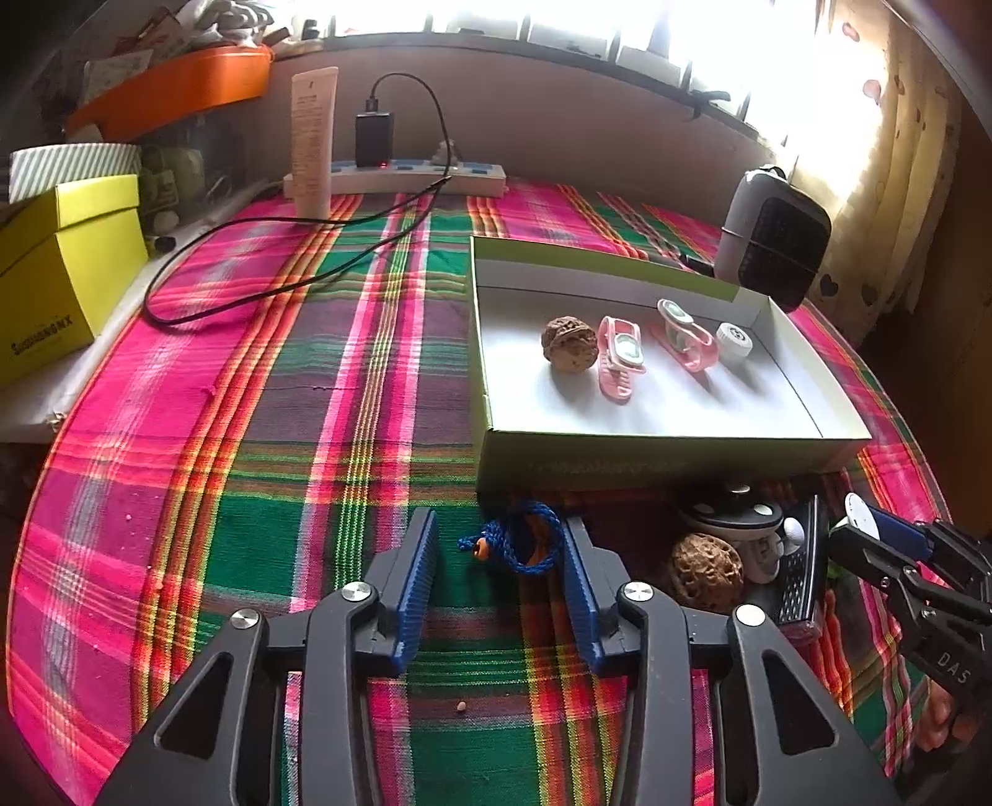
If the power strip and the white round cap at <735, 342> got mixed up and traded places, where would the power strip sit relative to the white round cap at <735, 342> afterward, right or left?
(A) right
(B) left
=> A
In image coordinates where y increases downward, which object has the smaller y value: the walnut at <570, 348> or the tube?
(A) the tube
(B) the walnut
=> A
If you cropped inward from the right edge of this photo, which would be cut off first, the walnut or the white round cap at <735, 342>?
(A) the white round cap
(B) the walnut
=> A
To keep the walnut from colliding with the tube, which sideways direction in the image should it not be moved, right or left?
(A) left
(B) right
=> A
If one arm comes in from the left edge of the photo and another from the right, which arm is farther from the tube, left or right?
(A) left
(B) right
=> B
